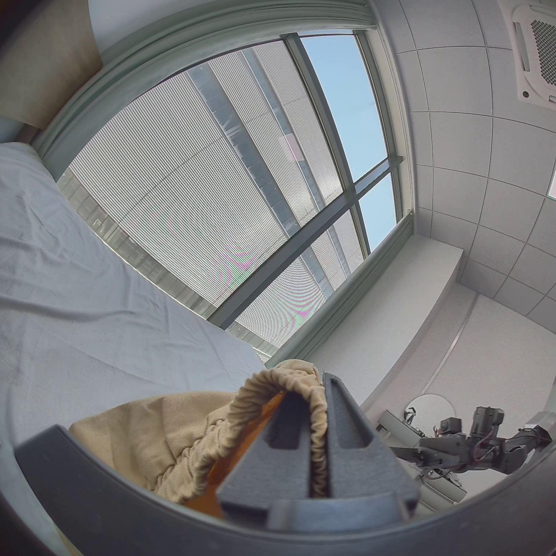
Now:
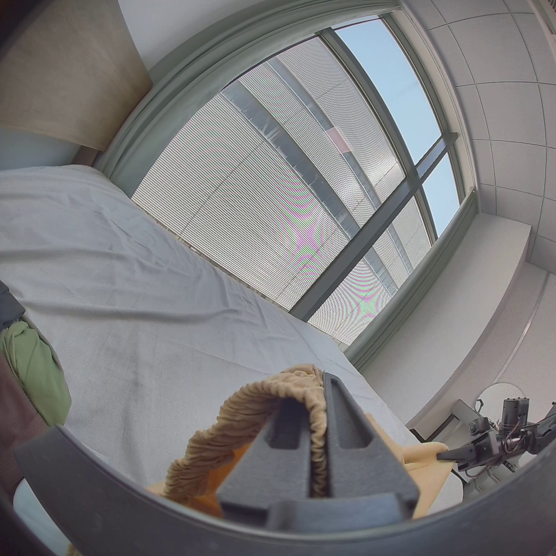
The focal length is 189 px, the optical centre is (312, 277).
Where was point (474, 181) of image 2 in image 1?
[412, 203]
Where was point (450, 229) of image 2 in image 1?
[383, 247]
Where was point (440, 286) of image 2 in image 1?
[369, 300]
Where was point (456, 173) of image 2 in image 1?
[396, 194]
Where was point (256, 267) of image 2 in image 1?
[173, 267]
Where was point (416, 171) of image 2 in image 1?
[354, 188]
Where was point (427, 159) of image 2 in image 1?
[367, 178]
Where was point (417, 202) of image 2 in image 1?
[352, 217]
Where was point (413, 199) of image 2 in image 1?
[348, 213]
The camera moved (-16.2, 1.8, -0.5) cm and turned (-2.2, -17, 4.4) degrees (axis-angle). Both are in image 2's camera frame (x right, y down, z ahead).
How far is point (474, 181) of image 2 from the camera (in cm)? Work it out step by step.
Match in image 1: (412, 203)
Lens distortion: too large to triangulate
Estimated depth ≈ 172.5 cm
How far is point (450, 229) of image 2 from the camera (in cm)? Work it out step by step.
Match in image 1: (383, 247)
Lens distortion: too large to triangulate
Estimated depth ≈ 184.2 cm
